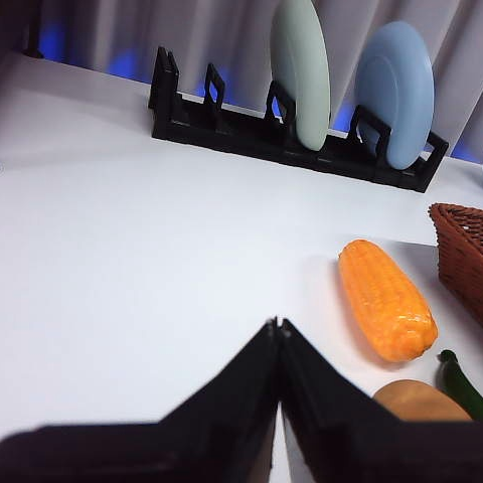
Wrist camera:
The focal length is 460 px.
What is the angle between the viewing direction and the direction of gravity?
~60 degrees
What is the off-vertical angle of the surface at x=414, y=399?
~71 degrees
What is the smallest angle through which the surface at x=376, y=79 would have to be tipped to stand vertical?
~21 degrees
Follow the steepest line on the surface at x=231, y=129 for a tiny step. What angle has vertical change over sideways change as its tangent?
~1 degree
